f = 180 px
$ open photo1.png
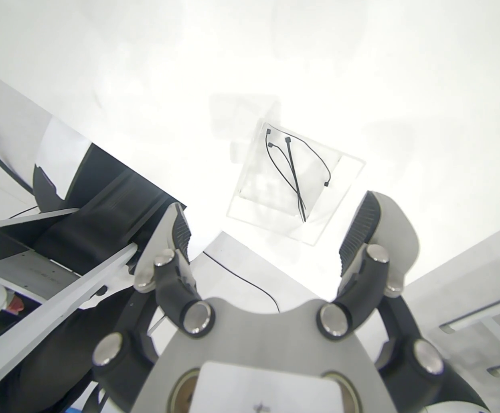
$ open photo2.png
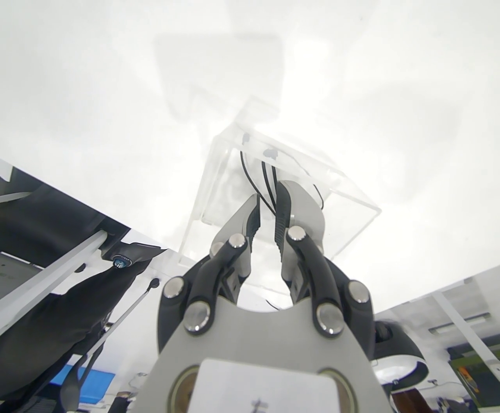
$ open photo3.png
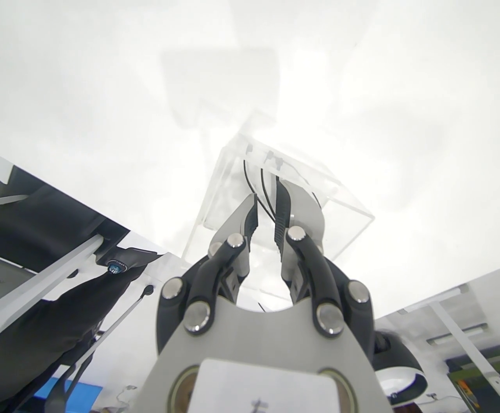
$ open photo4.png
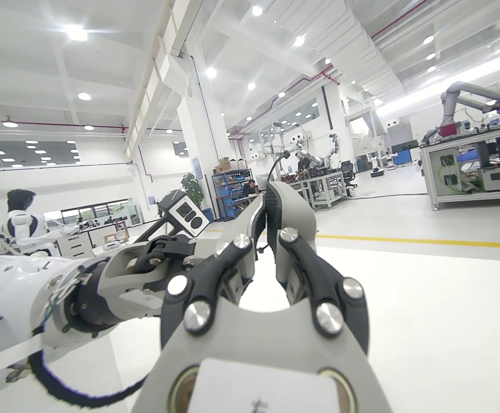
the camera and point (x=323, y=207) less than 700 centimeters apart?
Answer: yes
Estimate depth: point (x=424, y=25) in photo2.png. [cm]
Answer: 8.8
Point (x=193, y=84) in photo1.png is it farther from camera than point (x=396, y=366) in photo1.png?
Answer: yes
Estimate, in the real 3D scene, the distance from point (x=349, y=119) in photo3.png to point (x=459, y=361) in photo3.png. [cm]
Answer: 294.1
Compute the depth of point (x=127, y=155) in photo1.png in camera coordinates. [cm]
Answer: 20.3
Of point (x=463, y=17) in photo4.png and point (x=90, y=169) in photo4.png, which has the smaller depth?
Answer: point (x=463, y=17) in photo4.png
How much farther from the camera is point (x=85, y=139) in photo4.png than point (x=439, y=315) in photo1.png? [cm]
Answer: 490.6
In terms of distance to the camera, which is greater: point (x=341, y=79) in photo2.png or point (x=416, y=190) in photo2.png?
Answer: point (x=416, y=190) in photo2.png
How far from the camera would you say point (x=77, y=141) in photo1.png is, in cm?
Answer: 53.9
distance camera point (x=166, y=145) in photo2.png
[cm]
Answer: 11.9
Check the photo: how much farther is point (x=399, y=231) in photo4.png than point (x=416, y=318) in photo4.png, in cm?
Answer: 178.1
